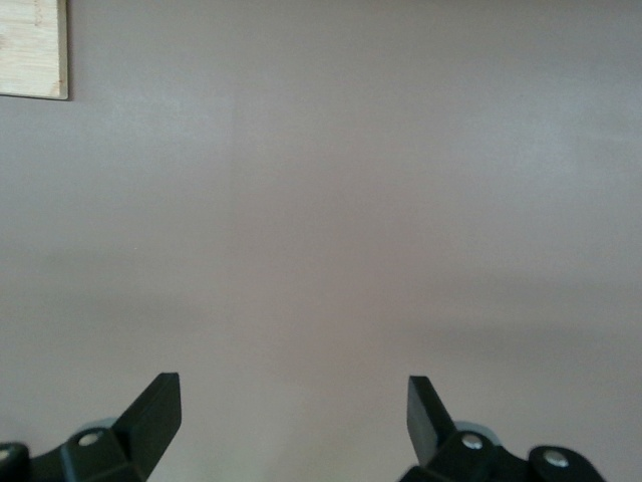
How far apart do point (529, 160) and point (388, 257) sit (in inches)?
9.16

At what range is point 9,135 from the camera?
559mm

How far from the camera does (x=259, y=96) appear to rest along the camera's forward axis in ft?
1.748

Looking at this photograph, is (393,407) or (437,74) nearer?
(437,74)

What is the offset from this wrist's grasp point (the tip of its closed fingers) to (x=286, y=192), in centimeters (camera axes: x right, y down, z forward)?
(-4.2, -13.1, 38.8)

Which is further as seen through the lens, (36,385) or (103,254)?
(36,385)

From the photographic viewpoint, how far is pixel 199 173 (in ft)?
1.818

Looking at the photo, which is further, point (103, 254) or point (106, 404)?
point (106, 404)

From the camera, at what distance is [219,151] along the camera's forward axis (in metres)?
0.548

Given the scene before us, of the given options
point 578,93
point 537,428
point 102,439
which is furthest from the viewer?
point 537,428

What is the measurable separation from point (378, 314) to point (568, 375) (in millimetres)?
297

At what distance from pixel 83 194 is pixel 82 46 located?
205 millimetres

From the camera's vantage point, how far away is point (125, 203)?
0.567m

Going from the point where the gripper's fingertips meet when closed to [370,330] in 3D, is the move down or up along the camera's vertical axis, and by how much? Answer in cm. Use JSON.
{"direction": "down", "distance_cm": 7.2}

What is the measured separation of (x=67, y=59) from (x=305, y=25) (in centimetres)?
33.7

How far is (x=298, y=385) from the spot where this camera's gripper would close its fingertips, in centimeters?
46.4

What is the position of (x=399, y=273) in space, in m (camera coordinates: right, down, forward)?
(0.110, 0.045, 0.562)

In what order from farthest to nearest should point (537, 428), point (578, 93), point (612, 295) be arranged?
point (537, 428) > point (612, 295) > point (578, 93)

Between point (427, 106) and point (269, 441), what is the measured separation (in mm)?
558

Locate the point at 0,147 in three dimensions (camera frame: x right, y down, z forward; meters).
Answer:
(-0.472, -0.140, 0.563)

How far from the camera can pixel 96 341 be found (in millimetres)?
604

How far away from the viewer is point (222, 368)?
60.0cm

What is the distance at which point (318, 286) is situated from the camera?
1.875 ft

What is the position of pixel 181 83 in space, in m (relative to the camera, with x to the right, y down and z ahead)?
(-0.198, -0.220, 0.535)

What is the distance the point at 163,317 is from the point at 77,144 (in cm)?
28.2

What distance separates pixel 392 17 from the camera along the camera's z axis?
508 millimetres

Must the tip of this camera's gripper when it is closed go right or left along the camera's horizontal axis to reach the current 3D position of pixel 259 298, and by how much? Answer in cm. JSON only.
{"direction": "left", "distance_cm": 8.5}
